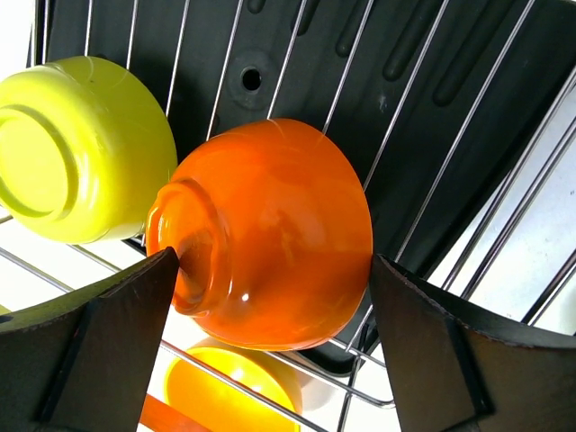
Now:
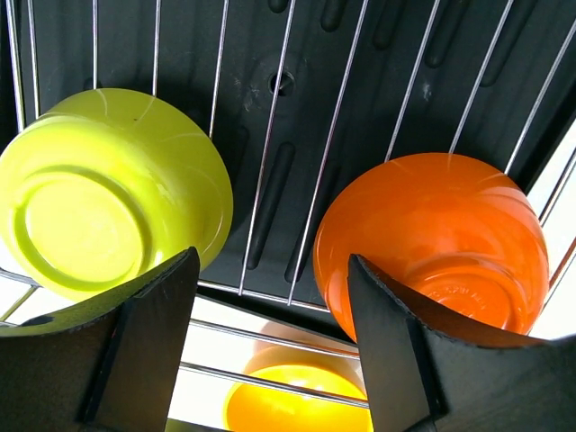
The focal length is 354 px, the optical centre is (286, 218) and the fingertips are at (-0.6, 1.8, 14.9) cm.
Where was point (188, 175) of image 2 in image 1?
[128, 140]
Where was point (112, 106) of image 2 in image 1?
[95, 73]
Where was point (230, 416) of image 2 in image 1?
[170, 389]
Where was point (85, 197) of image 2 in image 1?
[35, 139]
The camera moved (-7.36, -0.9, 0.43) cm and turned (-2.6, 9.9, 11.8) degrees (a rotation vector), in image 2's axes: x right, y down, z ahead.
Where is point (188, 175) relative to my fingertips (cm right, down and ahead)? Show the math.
In image 1: (128, 140)
Lens distortion: small
With the camera's turn undone = (128, 140) rotated by (2.6, -9.9, -11.8) degrees = (29, 159)
Disparity in x = 29 − 188 = -159 px
Pixels from centre = 29 − 286 = -257 px
Depth = (focal length × move right − pixels from centre × move ahead) ÷ disparity = (354 × (-7.36) − (-257) × 0.43) ÷ (-159) = (-2605.44 − (-110.51)) ÷ (-159) = -2494.93 ÷ (-159) = 15.7 cm
Right of the camera = (x − centre x) × depth ÷ focal length = (188 − 286) × 15.7 ÷ 354 = -4.3 cm
Down from the camera = (y − centre y) × depth ÷ focal length = (175 − 218) × 15.7 ÷ 354 = -1.9 cm
Offset = (right, down, depth) − fingertips = (-4.3, -1.9, 15.7) − (-0.6, 1.8, 14.9) = (-3.7, -3.7, 0.8) cm
Between the fingers? no
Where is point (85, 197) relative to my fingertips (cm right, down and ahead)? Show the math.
In image 1: (35, 139)
Lens distortion: small
With the camera's turn undone = (35, 139) rotated by (2.6, -9.9, -11.8) degrees = (-89, 177)
Disparity in x = -89 − 85 = -174 px
Pixels from centre = -89 − 286 = -375 px
Depth = (focal length × move right − pixels from centre × move ahead) ÷ disparity = (354 × (-7.36) − (-375) × 0.43) ÷ (-174) = (-2605.44 − (-161.25)) ÷ (-174) = -2444.19 ÷ (-174) = 14.0 cm
Right of the camera = (x − centre x) × depth ÷ focal length = (85 − 286) × 14.0 ÷ 354 = -7.9 cm
Down from the camera = (y − centre y) × depth ÷ focal length = (197 − 218) × 14.0 ÷ 354 = -0.8 cm
Offset = (right, down, depth) − fingertips = (-7.9, -0.8, 14.0) − (-0.6, 1.8, 14.9) = (-7.3, -2.6, -0.9) cm
Between the fingers? no
